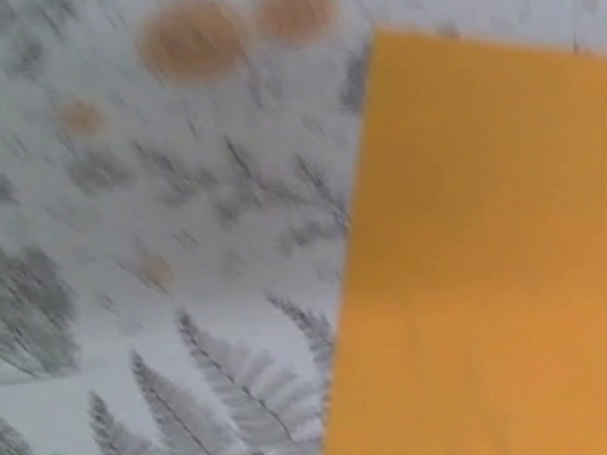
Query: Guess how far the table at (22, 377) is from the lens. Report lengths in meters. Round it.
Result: 0.26
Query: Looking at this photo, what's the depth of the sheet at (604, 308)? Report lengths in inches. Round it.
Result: 10
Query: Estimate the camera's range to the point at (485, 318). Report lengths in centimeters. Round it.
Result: 26
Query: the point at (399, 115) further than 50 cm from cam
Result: no
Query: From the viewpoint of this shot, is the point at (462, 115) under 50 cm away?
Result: yes
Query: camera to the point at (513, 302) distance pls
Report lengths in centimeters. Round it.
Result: 26
